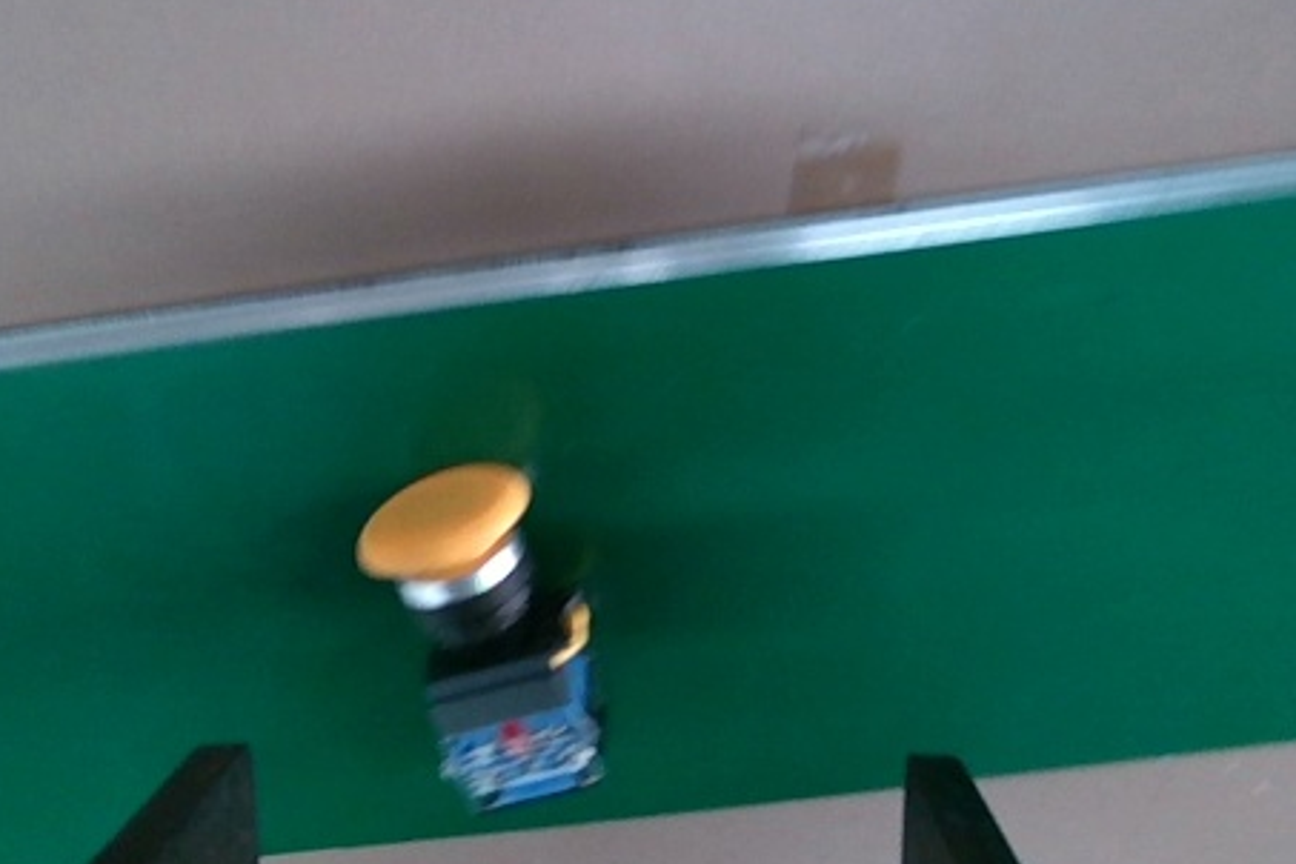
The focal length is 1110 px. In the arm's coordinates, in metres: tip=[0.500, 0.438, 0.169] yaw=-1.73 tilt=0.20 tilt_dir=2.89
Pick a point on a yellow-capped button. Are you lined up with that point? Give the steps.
Yellow-capped button: pixel (476, 633)
Where the gripper would land: (619, 493)
Error right in the picture ≈ -0.033 m
Error up in the picture ≈ -0.023 m
Picture right, in the arm's axes = (cos(yaw), sin(yaw)) = (cos(-1.73), sin(-1.73)) = (-0.159, -0.987)
Picture up, in the arm's axes = (-sin(yaw), cos(yaw)) = (0.987, -0.159)
Move = error right × picture right + error up × picture up = -0.033 × (-0.159, -0.987) + (-0.023) × (0.987, -0.159) = (-0.017, 0.036) m
New position = tip + move = (0.500, 0.438) + (-0.017, 0.036) = (0.483, 0.474) m
Length of the move = √((-0.017)² + 0.036²) = 0.040 m
Lined up (within 0.02 m)? 0.040 ≥ 0.02, so no
